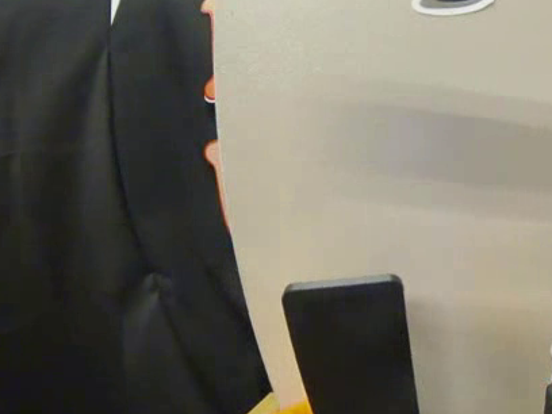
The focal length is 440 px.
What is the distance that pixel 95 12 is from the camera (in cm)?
102.2

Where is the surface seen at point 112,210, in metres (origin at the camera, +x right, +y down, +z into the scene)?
(-0.387, 0.008, 0.984)

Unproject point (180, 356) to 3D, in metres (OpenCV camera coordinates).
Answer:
(-0.247, 0.383, 0.971)

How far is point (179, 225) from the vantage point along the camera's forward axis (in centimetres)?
97.4

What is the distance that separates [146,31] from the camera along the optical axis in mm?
1008

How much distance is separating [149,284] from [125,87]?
1.725 feet

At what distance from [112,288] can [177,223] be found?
227 millimetres

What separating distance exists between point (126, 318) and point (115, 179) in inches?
13.88

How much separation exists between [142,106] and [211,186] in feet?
0.953

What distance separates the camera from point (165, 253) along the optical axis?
38.82 inches

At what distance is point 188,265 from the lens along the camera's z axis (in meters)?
0.977

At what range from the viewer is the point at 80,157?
0.959m

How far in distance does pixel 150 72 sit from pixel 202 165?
0.304m

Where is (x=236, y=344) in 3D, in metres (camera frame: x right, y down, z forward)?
(-0.108, 0.346, 0.964)

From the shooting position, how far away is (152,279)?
99.1 cm

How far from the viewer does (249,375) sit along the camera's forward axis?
0.967m

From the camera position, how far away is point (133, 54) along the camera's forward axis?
3.338ft
